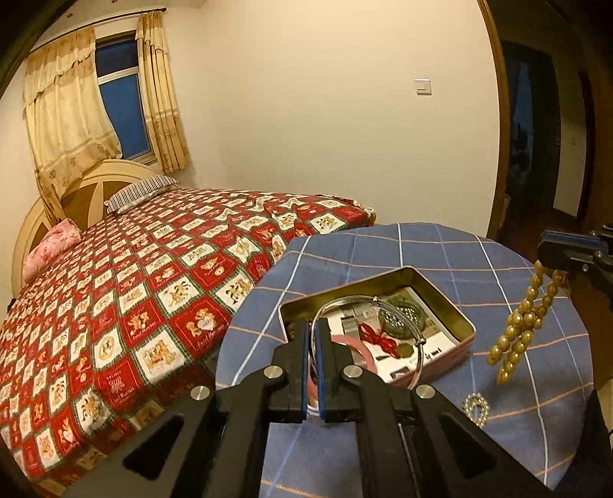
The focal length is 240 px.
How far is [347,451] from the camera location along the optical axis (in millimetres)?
166

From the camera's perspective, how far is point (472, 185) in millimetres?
1058

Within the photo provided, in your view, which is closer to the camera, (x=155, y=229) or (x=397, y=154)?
(x=155, y=229)

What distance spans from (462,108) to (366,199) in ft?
3.002

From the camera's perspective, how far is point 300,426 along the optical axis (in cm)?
19.5

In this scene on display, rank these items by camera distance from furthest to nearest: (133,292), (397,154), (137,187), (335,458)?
(137,187) > (397,154) > (133,292) > (335,458)

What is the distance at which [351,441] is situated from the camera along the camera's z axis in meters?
0.177

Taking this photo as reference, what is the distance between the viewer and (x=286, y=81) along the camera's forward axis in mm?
1349

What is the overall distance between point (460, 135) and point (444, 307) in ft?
3.998

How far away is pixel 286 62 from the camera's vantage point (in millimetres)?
1250

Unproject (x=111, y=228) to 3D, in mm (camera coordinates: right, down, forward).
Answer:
(-1238, -225, 1076)

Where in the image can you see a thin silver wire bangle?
(398,314)

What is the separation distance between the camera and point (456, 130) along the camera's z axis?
0.949 meters

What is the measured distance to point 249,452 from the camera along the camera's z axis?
0.143 feet

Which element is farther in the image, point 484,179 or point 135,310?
point 484,179

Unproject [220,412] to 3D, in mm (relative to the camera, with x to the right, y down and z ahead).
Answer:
(-29, 49, 62)

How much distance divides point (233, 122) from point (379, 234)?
206.6 cm

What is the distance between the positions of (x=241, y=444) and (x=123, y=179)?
222.4cm
